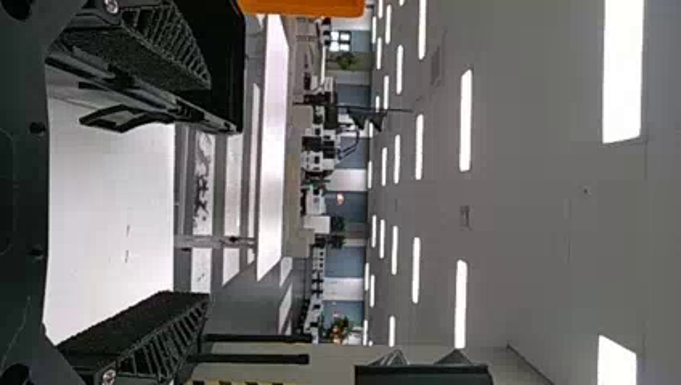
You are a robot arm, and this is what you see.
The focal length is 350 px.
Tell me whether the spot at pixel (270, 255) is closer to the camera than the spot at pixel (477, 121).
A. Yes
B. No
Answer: A. Yes
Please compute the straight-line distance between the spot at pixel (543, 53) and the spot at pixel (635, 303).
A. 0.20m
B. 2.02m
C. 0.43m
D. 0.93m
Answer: B. 2.02m
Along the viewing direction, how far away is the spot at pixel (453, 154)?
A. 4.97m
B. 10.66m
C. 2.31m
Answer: A. 4.97m
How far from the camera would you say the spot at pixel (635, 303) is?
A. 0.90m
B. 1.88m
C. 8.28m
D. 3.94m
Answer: B. 1.88m
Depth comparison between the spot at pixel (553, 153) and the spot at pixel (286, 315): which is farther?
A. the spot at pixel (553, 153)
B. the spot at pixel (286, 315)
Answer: B. the spot at pixel (286, 315)
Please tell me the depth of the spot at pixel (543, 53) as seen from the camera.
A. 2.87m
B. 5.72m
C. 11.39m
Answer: A. 2.87m
